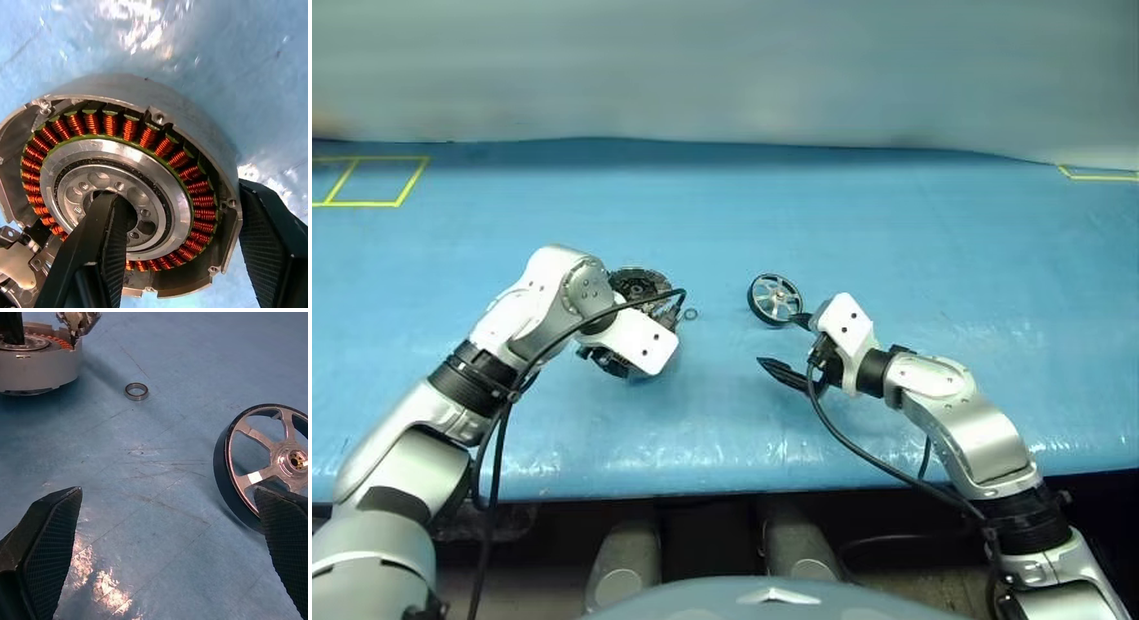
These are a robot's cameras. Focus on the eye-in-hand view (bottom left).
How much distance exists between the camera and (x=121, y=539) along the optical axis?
14.8 cm

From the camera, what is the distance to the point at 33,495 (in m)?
0.155

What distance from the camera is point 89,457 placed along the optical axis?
0.584ft

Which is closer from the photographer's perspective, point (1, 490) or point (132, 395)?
point (1, 490)

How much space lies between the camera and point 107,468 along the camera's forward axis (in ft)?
0.574

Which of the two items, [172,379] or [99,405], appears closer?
[99,405]

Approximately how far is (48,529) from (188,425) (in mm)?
159

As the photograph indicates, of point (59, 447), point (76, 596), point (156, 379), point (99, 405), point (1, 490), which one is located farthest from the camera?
point (156, 379)

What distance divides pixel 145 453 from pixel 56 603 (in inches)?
4.91

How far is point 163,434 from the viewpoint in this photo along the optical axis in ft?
0.653

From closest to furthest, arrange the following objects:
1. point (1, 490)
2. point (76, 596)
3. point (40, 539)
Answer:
point (40, 539), point (76, 596), point (1, 490)

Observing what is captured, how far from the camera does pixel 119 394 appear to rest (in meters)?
0.221

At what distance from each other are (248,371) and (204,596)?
8.72 inches

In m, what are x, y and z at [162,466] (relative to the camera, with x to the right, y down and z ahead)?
(0.006, 0.000, 0.182)

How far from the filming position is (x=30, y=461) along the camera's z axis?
0.169m

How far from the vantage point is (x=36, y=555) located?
62 mm

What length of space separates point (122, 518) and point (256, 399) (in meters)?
0.172

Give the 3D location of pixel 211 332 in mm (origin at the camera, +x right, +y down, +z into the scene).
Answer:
(69, -159, 303)

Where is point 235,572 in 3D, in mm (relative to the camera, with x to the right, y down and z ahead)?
(46, 61, 146)

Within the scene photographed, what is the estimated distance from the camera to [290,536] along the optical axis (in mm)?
81

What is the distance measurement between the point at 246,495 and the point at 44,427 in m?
0.150

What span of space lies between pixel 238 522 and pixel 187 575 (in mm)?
48
